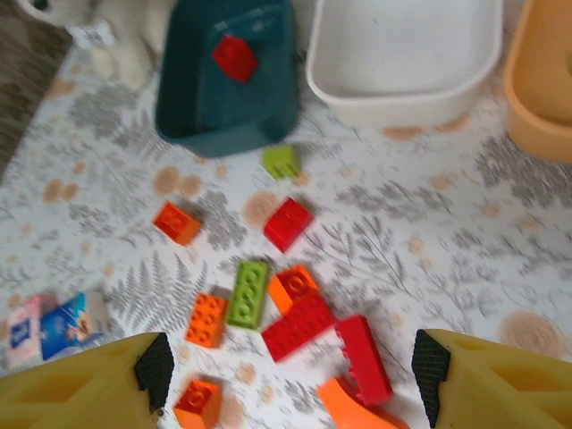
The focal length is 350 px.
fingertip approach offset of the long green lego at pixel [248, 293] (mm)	207
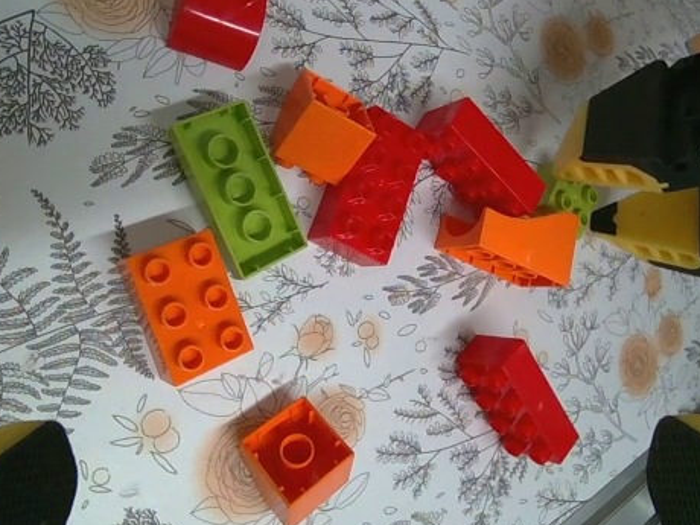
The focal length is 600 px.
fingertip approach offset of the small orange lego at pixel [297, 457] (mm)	95
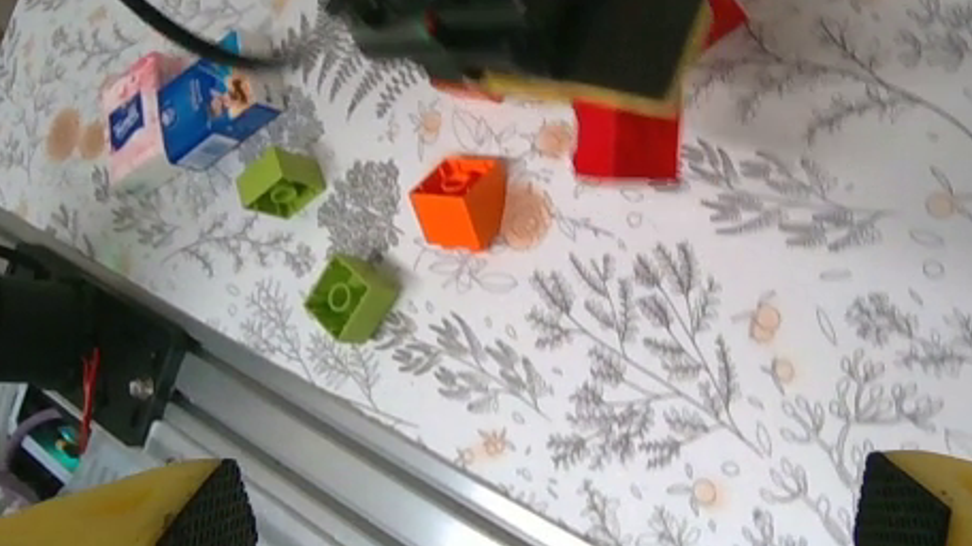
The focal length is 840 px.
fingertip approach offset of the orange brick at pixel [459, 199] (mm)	255
